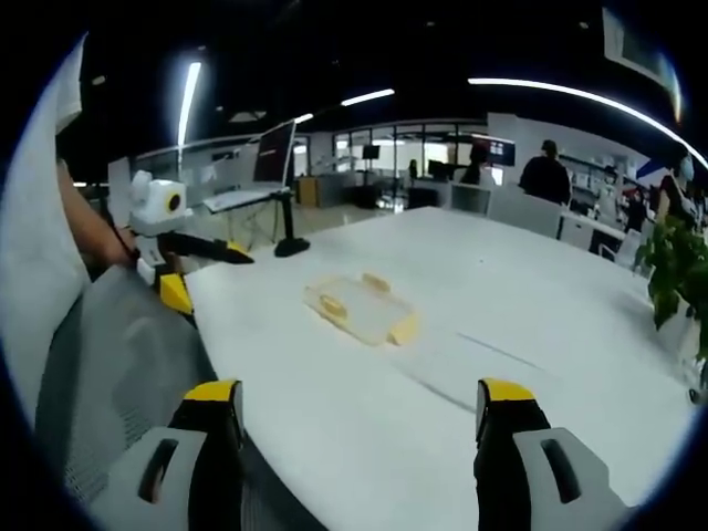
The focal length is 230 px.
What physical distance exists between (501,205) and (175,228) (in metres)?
1.502

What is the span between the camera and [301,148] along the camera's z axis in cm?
536.3

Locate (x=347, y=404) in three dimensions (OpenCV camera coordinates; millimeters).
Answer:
(-9, 135, 212)

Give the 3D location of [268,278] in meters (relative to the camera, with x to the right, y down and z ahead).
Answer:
(-0.185, 0.014, 0.467)

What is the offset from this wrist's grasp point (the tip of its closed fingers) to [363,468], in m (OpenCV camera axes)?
(-0.006, 0.112, 0.020)

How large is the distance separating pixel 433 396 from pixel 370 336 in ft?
0.389

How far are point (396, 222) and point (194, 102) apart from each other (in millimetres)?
4989

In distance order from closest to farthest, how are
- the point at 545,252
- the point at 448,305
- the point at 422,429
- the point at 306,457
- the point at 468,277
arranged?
the point at 306,457
the point at 422,429
the point at 448,305
the point at 468,277
the point at 545,252

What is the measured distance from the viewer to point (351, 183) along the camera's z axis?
17.336 ft

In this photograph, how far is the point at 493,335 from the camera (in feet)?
0.953

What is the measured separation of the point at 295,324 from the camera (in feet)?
1.084

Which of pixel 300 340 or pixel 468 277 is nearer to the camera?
pixel 300 340

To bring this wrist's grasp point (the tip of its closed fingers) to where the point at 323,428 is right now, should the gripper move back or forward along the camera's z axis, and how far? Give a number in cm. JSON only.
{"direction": "forward", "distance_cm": 5.7}

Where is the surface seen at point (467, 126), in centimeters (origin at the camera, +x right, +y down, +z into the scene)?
(257.5, -338.1, 424.9)

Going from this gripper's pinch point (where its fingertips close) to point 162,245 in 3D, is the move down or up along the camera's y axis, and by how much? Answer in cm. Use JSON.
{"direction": "up", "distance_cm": 8.9}

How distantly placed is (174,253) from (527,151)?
18.296 feet

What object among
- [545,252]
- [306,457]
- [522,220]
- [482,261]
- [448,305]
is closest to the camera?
[306,457]

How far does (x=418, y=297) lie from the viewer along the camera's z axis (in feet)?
1.289

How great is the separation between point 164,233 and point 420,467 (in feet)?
1.251

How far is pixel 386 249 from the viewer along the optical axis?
605mm

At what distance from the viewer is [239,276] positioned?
1.567 ft

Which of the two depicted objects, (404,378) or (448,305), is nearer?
(404,378)

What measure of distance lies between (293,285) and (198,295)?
205mm

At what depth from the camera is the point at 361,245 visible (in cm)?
63.6

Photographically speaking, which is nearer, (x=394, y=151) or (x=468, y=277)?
(x=468, y=277)

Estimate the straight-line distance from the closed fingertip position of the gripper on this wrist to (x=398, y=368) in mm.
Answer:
145

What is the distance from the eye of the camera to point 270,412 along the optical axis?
19.7 cm
